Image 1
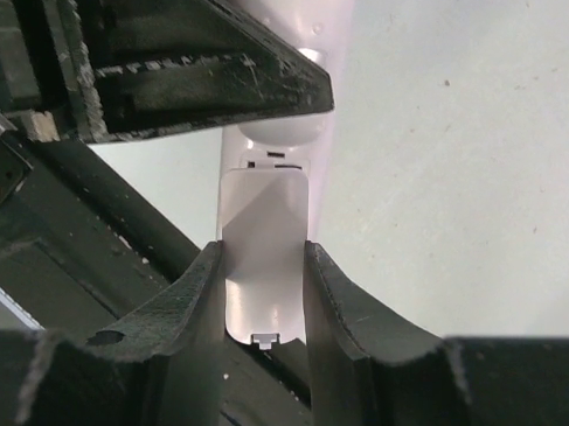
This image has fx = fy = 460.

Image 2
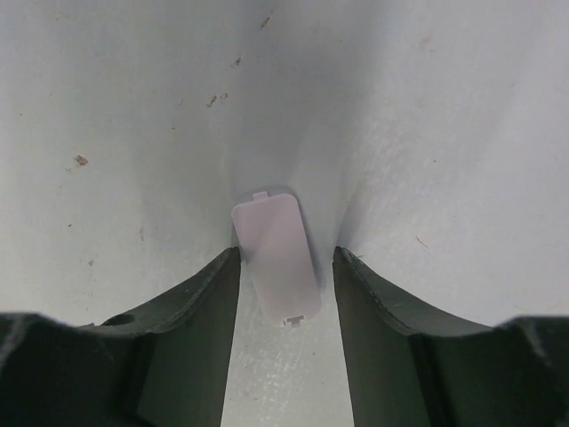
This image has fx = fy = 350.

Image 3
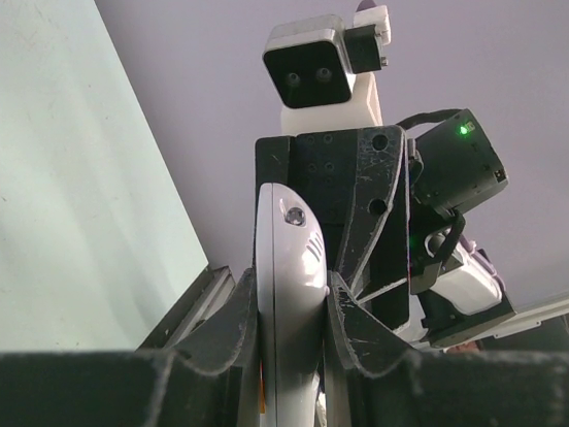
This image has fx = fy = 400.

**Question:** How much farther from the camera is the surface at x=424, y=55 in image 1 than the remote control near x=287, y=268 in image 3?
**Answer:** 27.1 cm

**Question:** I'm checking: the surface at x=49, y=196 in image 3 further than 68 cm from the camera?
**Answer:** no

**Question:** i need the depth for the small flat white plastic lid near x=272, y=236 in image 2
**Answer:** 14.9 cm

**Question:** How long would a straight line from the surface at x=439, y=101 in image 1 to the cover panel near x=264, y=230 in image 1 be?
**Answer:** 28.3 cm

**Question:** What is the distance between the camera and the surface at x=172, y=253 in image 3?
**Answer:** 66.8 cm

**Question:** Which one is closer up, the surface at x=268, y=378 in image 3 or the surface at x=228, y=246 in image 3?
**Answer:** the surface at x=268, y=378 in image 3

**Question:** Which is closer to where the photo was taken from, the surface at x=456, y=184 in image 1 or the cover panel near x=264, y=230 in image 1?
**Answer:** the cover panel near x=264, y=230 in image 1

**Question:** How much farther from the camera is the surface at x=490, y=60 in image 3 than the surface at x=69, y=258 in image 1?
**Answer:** 29.1 cm

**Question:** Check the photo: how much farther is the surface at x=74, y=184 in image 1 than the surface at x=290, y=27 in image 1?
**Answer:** 25.3 cm

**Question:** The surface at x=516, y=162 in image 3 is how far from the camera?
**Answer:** 73.7 cm

